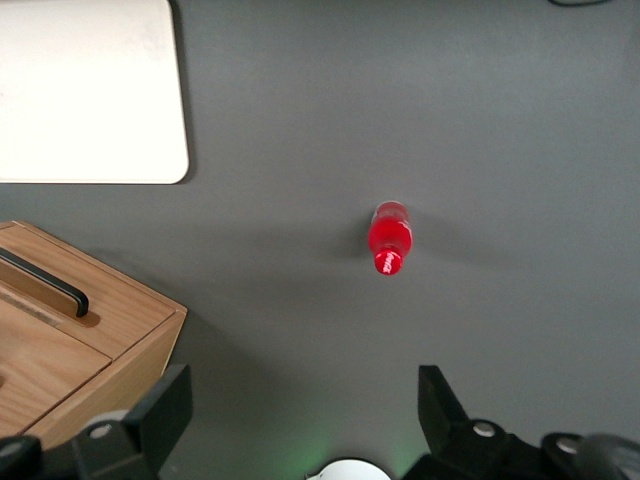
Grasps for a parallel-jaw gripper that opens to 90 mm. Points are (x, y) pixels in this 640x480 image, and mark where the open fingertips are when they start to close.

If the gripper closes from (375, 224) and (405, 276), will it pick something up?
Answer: Yes

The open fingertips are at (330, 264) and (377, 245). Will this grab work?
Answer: No

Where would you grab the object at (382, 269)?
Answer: [[364, 258], [413, 239]]

